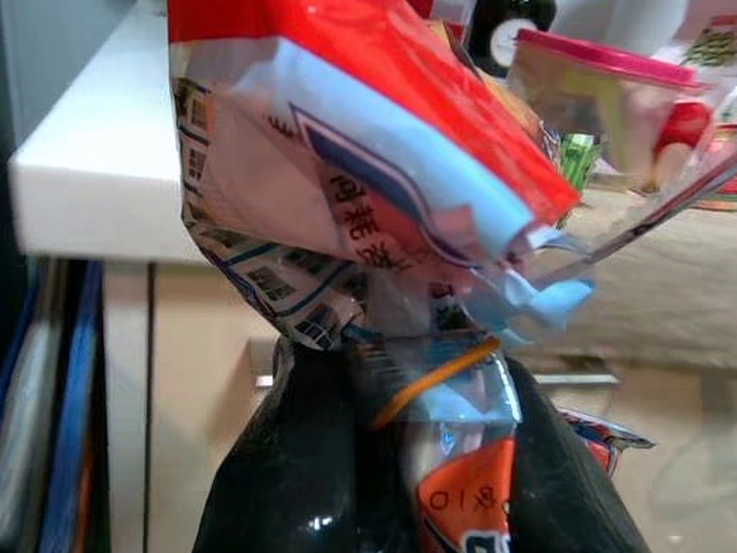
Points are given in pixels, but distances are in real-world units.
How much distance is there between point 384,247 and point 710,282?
0.30 meters

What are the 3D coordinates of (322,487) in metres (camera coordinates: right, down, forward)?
(-0.005, 0.021, 0.058)

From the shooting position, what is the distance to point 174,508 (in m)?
0.33

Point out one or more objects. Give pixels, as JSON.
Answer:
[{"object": "bag", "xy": [355, 161]}]

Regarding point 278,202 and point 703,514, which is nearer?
point 278,202

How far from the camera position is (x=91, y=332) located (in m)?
0.25

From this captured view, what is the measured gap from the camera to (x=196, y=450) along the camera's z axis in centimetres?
30.8

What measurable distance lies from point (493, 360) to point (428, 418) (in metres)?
0.01

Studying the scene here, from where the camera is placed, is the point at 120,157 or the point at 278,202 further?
the point at 120,157

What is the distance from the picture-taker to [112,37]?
1.242ft

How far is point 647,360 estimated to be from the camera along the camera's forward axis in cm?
36.9

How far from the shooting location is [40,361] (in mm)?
229

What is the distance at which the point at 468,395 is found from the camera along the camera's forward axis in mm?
64

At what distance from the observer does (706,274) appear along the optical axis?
0.30 metres

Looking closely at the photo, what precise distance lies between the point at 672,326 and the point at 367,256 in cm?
30.6

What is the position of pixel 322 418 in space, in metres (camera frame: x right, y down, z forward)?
(-0.005, 0.016, 0.064)

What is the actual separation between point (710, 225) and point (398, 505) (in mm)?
293

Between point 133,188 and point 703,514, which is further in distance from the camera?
point 703,514
